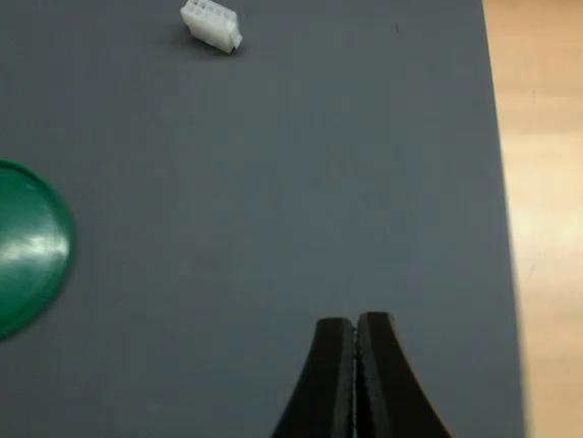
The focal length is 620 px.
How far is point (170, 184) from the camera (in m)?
0.305
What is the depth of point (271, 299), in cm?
29.1
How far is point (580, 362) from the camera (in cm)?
28.8
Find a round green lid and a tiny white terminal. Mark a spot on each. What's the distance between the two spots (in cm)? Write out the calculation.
Round green lid: at (26, 248), depth ≈ 28.3 cm
Tiny white terminal: at (212, 24), depth ≈ 30.5 cm
Offset in the image plane ≈ 13.4 cm
Depth offset = 30.5 - 28.3 = 2.2 cm
Total distance = √(offset in the image plane² + depth offset²) = √(13.4² + 2.2²) = 13.6 cm
